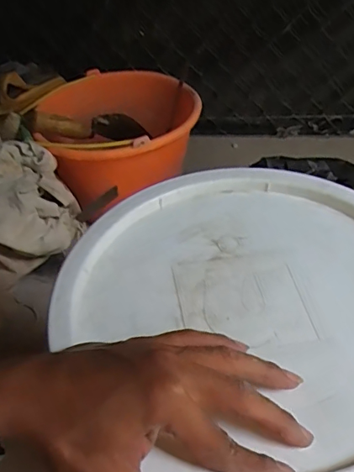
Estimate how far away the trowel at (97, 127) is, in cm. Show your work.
Edge pixels: (27, 125), (144, 128)
Real size ≈ 21.4 cm
Size in pixels = sqrt((144 - 27)^2 + (128 - 125)^2) = 117 px
Focal length ≈ 490 px
Depth = focal length * real size / size in pixels = 490 * 21.4 / 117 = 89.6 cm
